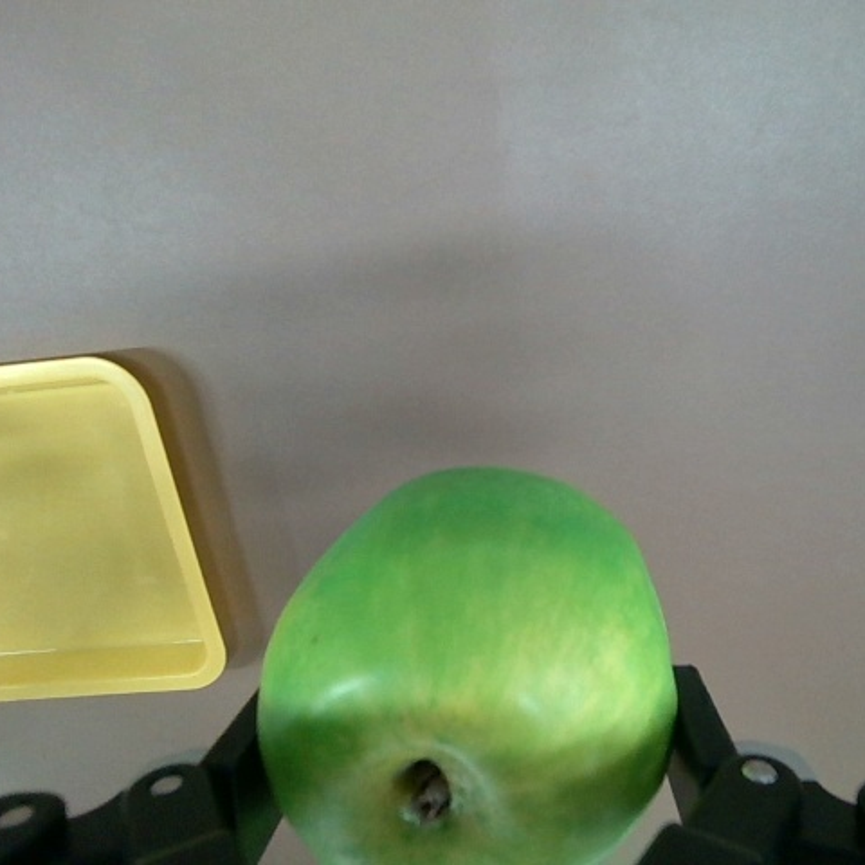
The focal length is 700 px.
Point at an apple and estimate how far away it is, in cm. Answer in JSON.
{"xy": [467, 703], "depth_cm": 10.6}
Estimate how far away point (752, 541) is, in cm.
49.8
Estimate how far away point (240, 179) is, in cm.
43.4
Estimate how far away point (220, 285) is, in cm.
45.8
